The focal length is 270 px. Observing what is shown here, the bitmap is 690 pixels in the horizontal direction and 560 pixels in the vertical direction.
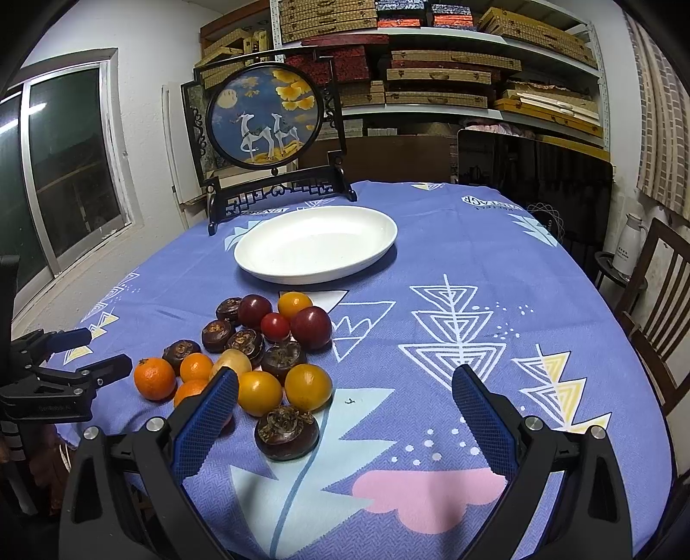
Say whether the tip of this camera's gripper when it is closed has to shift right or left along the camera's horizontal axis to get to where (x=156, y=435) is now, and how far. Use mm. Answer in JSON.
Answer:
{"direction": "left", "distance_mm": 58}

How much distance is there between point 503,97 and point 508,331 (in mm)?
1480

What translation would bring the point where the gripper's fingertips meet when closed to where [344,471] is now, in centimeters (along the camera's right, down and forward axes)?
(-0.3, 7.9, 1.5)

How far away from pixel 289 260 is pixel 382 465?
1.053ft

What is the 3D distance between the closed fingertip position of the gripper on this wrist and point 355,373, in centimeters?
10.0

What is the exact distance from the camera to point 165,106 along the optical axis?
3.301 ft

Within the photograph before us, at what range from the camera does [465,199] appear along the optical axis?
56.6 centimetres

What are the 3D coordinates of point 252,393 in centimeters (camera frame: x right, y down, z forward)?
(-7.0, 7.4, 17.8)

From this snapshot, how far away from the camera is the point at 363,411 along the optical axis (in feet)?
0.623

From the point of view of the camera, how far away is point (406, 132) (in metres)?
1.219

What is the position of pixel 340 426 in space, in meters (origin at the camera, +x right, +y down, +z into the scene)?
(-0.005, 0.098, 0.179)

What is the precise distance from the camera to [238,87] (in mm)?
478

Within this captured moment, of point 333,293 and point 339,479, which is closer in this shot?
point 339,479

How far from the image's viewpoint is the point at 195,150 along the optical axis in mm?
525

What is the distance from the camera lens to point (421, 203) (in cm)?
59.3

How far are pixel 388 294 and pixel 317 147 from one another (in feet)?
4.182

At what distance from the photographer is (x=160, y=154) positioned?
111.6 centimetres

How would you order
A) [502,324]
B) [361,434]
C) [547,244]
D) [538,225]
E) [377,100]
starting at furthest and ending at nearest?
[377,100] > [538,225] > [547,244] > [502,324] > [361,434]

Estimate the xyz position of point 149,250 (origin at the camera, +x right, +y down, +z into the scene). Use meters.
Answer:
(-1.126, -0.249, 1.196)

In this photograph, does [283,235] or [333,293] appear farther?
[283,235]

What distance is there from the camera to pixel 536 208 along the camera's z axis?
3.501 ft

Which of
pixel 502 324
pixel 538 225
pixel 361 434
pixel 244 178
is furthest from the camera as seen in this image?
pixel 244 178

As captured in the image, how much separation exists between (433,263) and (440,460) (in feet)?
0.904

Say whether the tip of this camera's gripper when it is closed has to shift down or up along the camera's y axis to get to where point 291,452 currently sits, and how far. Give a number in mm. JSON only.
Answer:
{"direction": "down", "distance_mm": 67}

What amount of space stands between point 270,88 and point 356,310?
0.617 m

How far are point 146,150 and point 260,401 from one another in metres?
1.626
